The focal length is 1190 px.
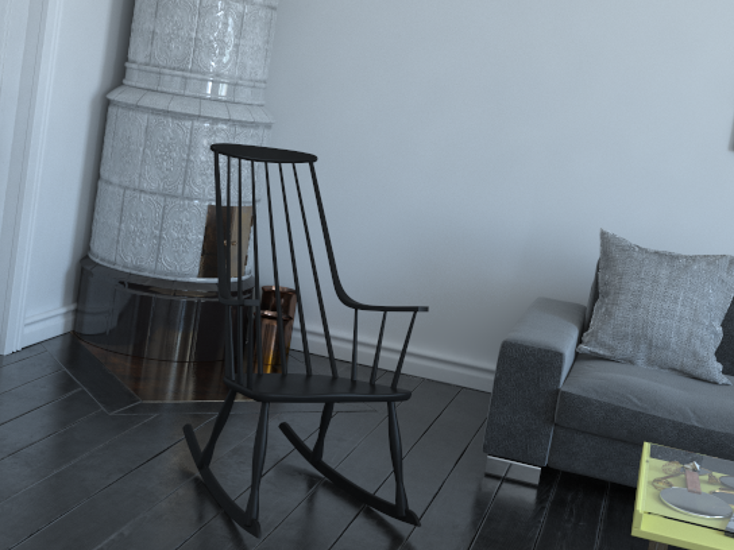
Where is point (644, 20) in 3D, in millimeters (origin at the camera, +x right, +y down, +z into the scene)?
(1158, -1061, 4903)

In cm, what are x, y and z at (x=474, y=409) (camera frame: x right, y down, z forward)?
(44, 55, 496)

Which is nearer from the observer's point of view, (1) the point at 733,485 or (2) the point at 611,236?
(2) the point at 611,236

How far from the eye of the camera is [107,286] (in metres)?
4.93

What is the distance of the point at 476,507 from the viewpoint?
150 inches

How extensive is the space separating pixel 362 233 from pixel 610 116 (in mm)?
1207

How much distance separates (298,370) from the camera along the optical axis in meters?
5.12

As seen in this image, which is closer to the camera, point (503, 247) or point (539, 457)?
point (539, 457)

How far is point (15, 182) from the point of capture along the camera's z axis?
454 centimetres

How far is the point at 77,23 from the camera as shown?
4.71 metres

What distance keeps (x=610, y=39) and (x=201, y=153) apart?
1.77 m

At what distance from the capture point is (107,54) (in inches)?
197

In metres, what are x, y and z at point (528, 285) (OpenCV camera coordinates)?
(0.70, 0.04, 5.17)

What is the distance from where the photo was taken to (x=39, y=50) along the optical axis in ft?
14.6

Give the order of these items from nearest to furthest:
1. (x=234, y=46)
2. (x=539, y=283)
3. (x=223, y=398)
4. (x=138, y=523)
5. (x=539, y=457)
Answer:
(x=138, y=523) < (x=539, y=457) < (x=223, y=398) < (x=234, y=46) < (x=539, y=283)

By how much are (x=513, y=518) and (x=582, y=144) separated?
188 centimetres

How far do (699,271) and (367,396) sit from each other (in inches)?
65.0

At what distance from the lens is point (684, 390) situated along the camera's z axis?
4.18 meters

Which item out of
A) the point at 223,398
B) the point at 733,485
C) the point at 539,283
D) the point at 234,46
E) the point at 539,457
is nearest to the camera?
the point at 539,457

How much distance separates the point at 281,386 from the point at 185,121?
5.49 feet

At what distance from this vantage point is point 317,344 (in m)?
5.43

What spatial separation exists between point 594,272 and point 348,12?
1569 millimetres

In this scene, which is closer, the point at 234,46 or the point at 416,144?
the point at 234,46
